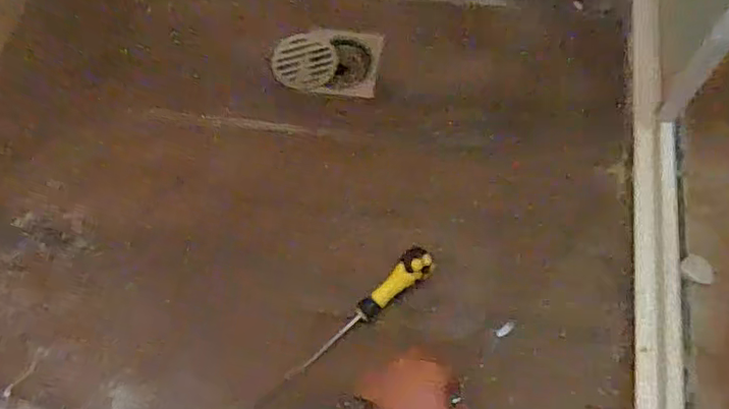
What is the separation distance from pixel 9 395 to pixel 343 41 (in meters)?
0.58

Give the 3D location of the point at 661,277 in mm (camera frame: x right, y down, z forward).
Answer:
(297, 73, 583)

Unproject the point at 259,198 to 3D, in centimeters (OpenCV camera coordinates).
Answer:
(-13.9, -0.7, 77.0)

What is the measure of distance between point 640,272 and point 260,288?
44.7 cm

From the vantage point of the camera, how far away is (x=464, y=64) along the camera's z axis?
0.81 meters

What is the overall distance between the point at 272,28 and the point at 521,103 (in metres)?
0.38

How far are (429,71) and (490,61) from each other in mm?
84

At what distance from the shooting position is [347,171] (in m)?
0.78

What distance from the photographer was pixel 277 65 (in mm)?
766

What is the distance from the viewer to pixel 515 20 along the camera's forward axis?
0.81 m

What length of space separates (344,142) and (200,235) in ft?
0.73

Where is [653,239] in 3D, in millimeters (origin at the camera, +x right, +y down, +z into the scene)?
(300, 36, 605)

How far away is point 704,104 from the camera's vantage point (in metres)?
0.63

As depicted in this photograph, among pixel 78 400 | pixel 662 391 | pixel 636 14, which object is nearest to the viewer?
pixel 662 391

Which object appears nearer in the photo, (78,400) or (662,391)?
(662,391)

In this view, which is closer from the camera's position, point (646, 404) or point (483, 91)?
point (646, 404)

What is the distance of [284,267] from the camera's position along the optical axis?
754mm

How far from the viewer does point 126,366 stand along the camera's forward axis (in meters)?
0.67

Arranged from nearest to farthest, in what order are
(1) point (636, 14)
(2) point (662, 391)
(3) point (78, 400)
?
(2) point (662, 391) → (3) point (78, 400) → (1) point (636, 14)

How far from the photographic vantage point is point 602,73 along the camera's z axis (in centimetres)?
73.7

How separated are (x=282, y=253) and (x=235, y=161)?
135mm

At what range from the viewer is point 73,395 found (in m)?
0.64

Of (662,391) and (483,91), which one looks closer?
(662,391)
